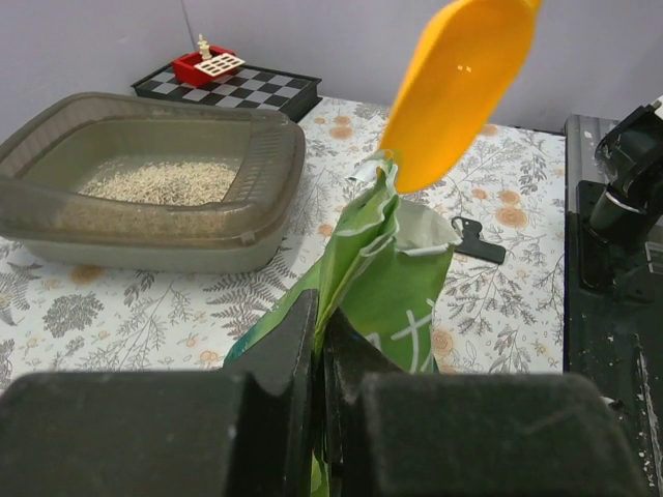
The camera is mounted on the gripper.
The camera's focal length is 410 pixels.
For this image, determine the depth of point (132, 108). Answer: 570 mm
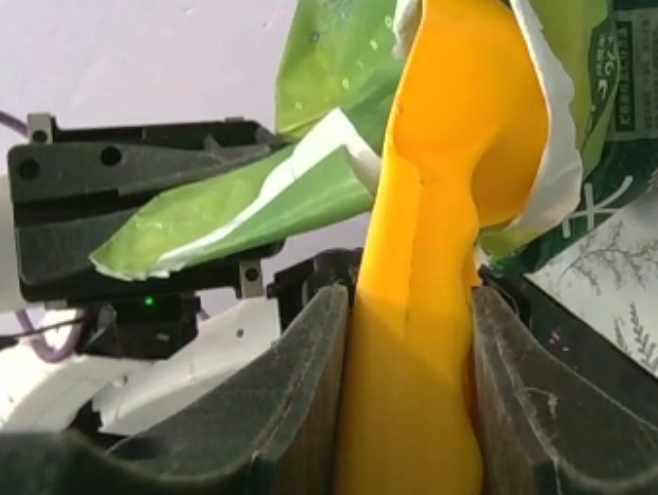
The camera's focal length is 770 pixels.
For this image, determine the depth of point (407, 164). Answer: 174 mm
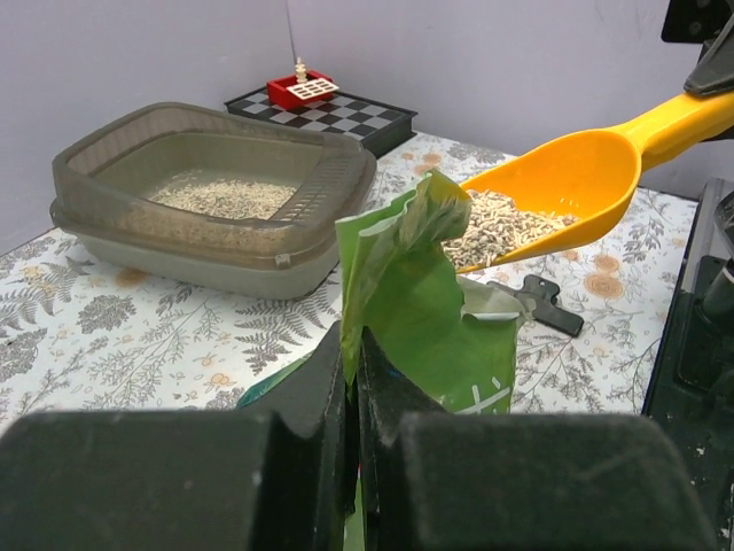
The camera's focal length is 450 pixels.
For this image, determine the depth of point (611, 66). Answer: 602 mm
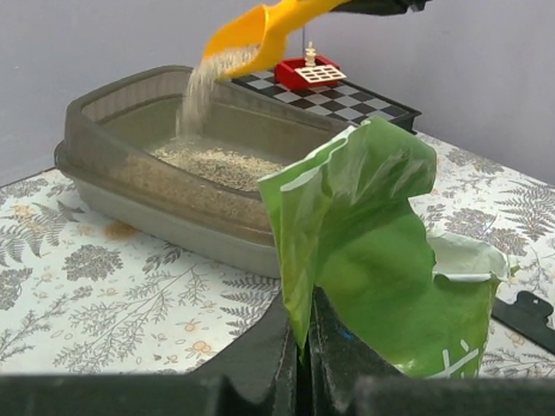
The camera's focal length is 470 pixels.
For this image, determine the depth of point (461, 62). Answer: 752 mm
